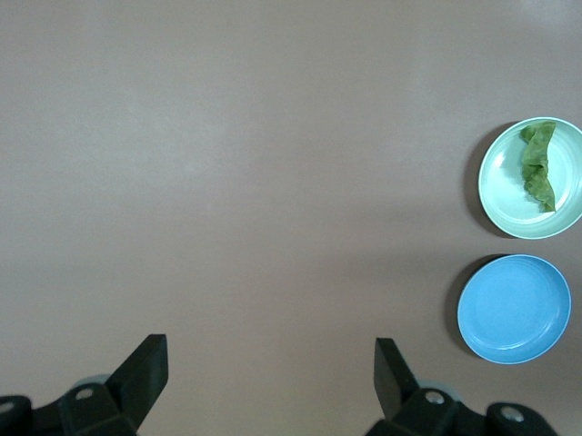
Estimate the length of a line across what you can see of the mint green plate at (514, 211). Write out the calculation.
Actual size: about 19.6 cm
Edges: (530, 119), (530, 238)
Size in the image = 238 - 119 = 119 px
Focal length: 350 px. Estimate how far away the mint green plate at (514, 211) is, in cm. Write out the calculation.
Distance = focal length * actual size / size in the image = 350 * 19.6 / 119 = 57.6 cm
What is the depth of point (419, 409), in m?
0.100
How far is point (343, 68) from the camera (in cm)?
56.2
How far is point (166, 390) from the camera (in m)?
0.625
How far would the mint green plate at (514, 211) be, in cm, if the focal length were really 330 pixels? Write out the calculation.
Distance = focal length * actual size / size in the image = 330 * 19.6 / 119 = 54.4 cm
